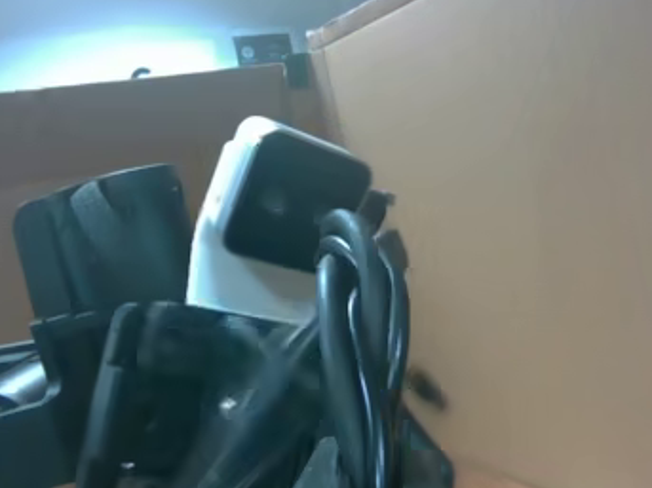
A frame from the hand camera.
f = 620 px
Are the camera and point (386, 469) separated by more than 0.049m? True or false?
true

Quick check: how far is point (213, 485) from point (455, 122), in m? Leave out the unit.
0.805

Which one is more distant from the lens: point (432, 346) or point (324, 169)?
point (432, 346)

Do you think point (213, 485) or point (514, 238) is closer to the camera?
point (213, 485)

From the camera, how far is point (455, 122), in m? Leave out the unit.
0.897

